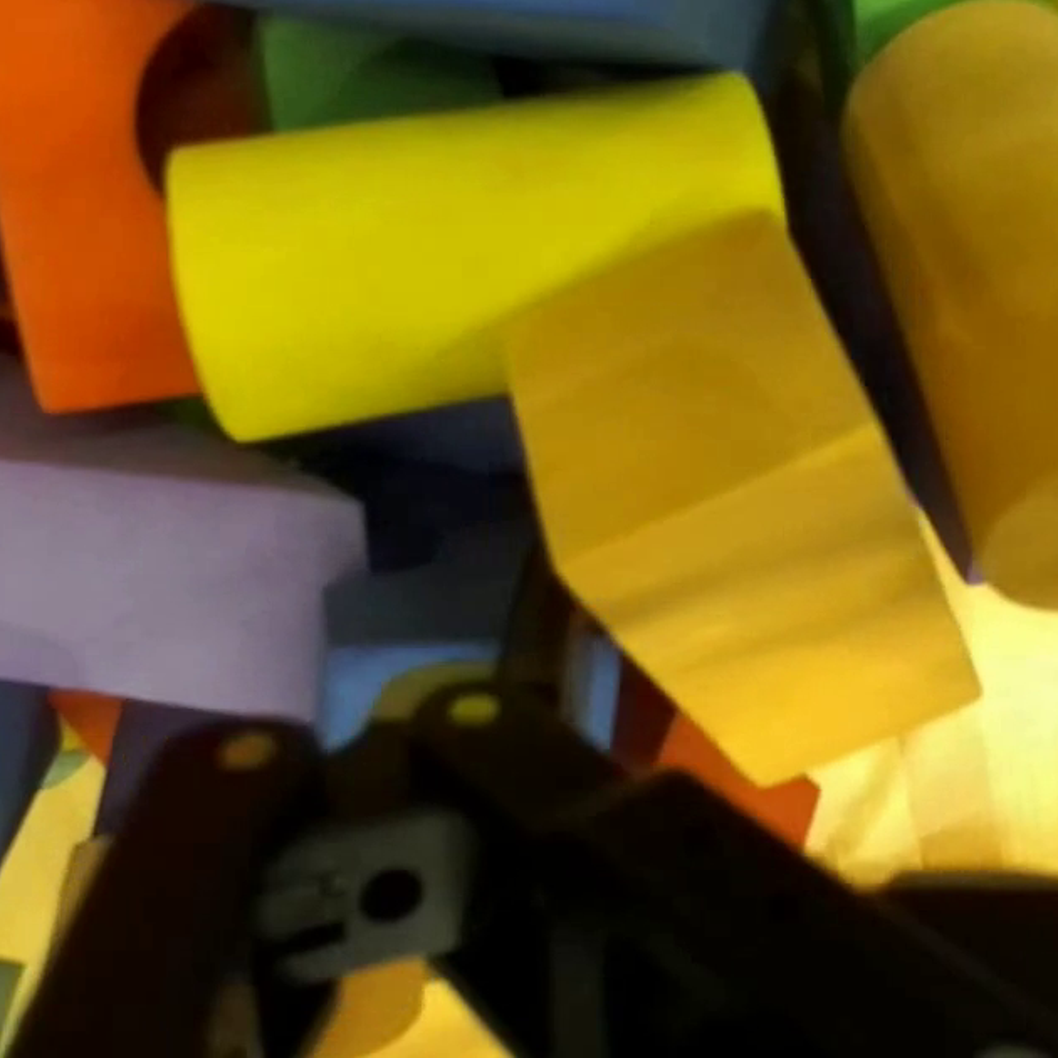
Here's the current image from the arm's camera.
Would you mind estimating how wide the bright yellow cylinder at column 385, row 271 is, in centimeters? Approximately 3.6 centimeters.
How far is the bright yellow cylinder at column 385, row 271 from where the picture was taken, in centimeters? Approximately 14.9 centimeters.
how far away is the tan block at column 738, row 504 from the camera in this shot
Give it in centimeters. Approximately 13.2 centimeters.
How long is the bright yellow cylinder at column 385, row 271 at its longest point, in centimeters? Approximately 7.2 centimeters.
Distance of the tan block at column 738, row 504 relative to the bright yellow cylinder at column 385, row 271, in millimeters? Approximately 53 millimeters.
